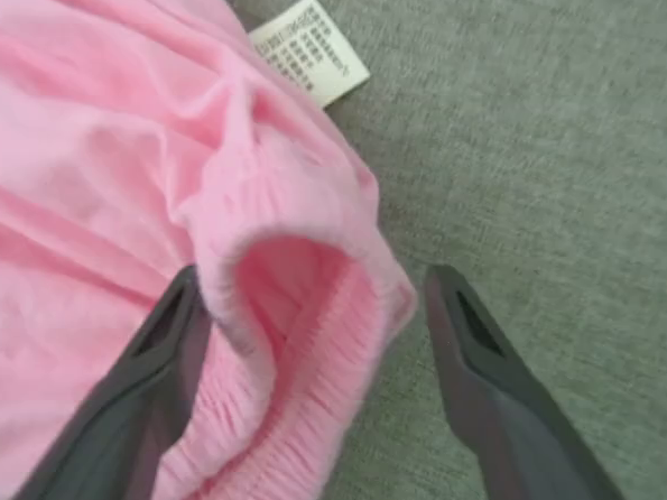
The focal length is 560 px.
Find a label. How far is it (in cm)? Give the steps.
Pixel: (303, 45)
Endpoints: (279, 15), (340, 97)
Size in the image = √((340 − 279)² + (97 − 15)²) = 102 px
Actual size ≈ 2.6 cm
Distance = focal length × actual size ÷ size in the image = 560 × 2.6 ÷ 102 = 14.3 cm
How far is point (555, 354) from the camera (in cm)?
12.3
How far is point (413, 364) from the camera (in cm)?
13.0
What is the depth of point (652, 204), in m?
0.119
